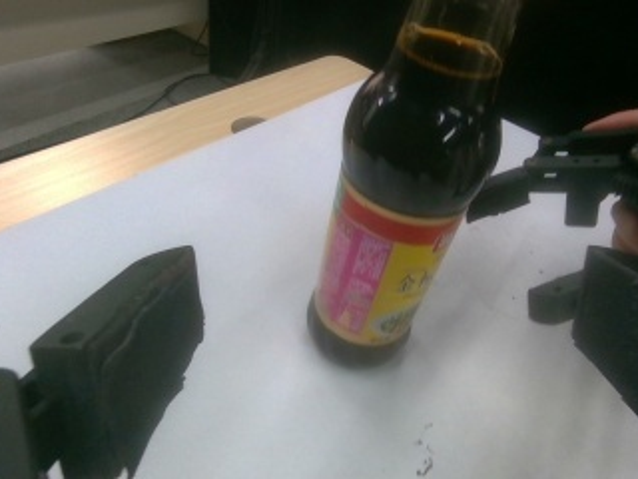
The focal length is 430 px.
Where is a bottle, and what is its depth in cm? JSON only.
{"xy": [401, 200], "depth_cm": 16.8}
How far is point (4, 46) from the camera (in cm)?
117.5
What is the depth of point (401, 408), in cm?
25.7
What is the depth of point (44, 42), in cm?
125.4
